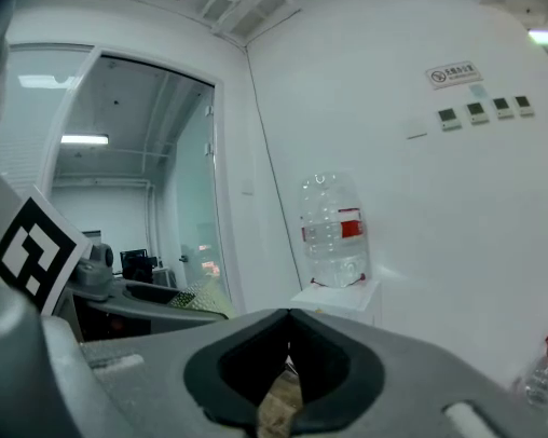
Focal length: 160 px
Operator: i need the depth for the surface at (351, 101)
A rough figure will do.
Robot: 69 centimeters
Operator: Estimate the camera's range to the surface at (374, 256). A rough figure will do.
Robot: 64 centimeters
Operator: Is the surface at (382, 84) further away from the camera than the surface at (175, 237)?
Robot: no
Operator: the surface at (224, 217) further from lens than the surface at (141, 267)
Robot: no
